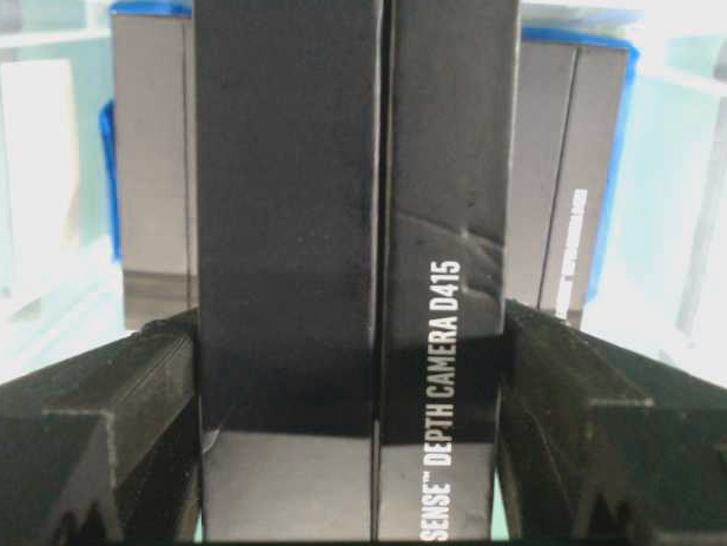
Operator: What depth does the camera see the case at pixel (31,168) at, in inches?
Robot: ~13.1 in.
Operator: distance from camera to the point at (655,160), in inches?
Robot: ~15.2 in.
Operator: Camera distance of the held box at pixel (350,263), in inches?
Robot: ~4.4 in.
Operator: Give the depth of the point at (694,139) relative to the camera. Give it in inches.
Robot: ~13.8 in.
